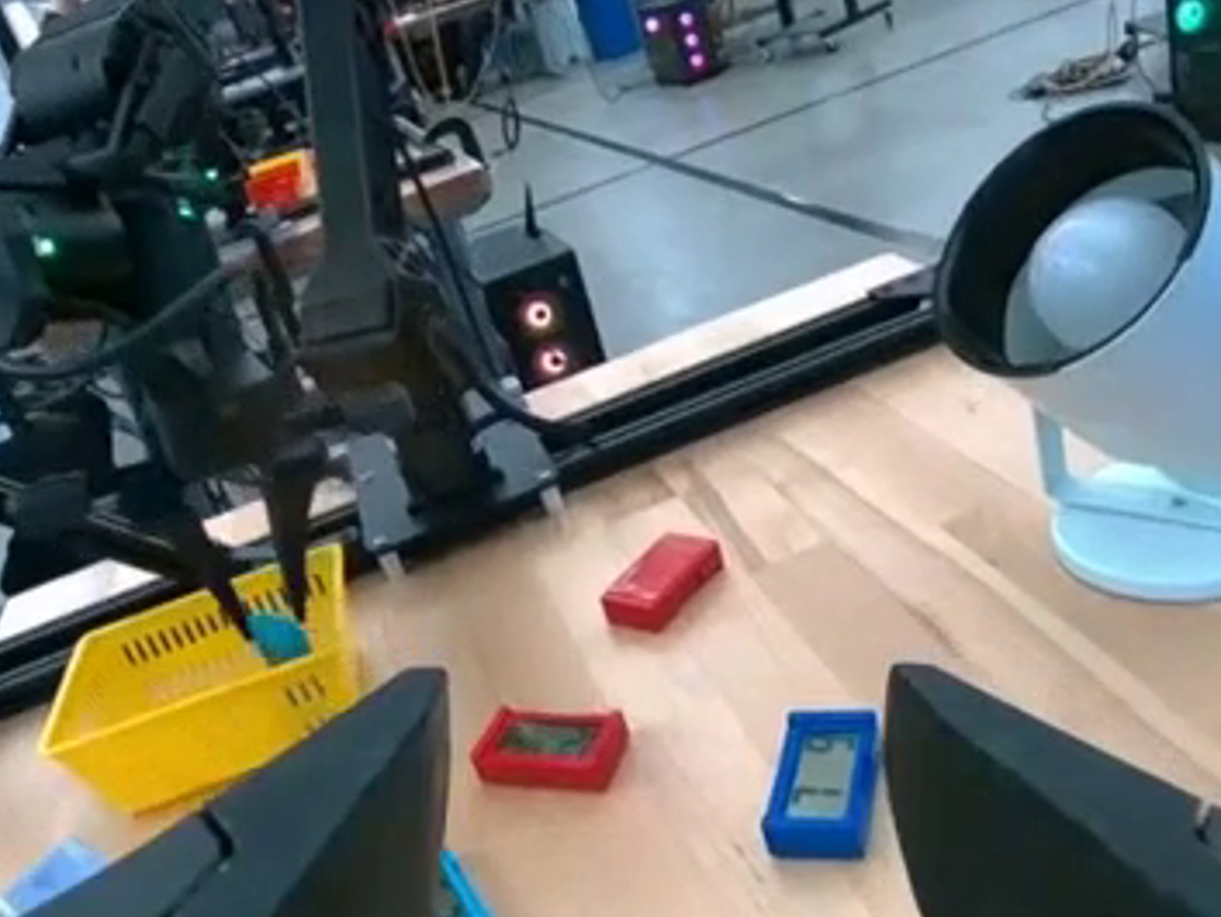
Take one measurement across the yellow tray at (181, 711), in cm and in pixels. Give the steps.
Actual size: about 15.7 cm
Opposite edges: (43, 752), (347, 637)
Size in the image = sqrt((347 - 43)^2 + (752 - 637)^2) = 325 px
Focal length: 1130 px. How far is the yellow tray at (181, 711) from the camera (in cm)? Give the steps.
Depth = focal length * actual size / size in the image = 1130 * 15.7 / 325 = 54.6 cm
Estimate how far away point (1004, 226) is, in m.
0.457
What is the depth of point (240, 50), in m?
0.523
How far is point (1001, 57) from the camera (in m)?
4.704
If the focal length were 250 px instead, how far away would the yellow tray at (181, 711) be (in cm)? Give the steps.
Depth = focal length * actual size / size in the image = 250 * 15.7 / 325 = 12.1 cm
